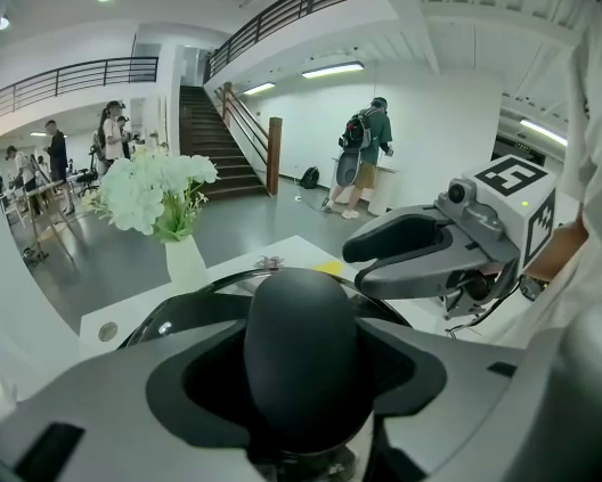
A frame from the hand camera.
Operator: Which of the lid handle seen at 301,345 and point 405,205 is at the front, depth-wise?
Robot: the lid handle seen at 301,345
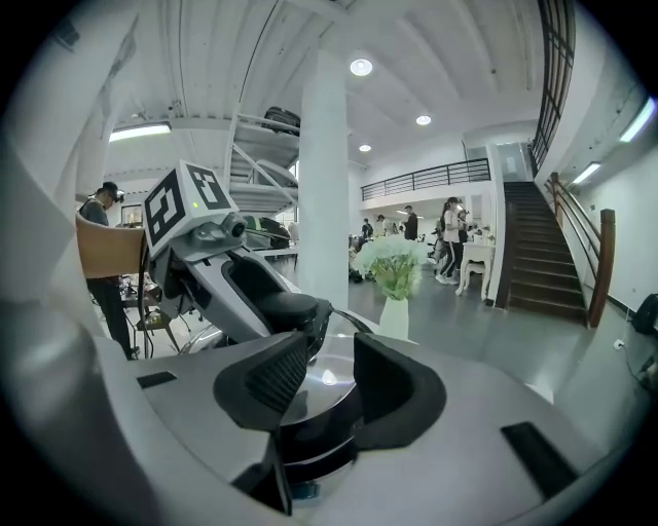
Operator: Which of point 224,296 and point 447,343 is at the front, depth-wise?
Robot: point 224,296
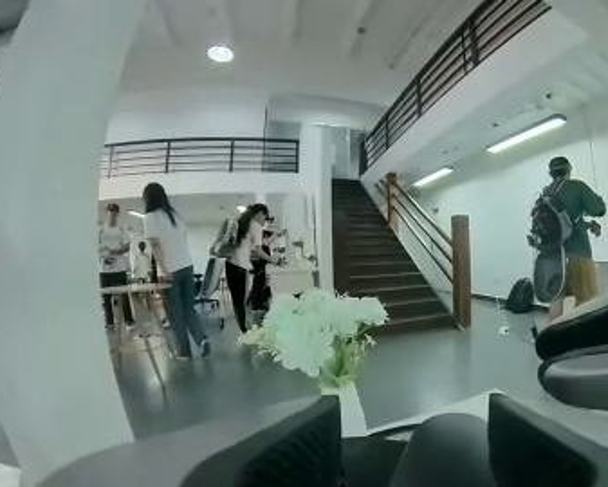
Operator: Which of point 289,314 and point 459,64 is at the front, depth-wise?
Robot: point 289,314
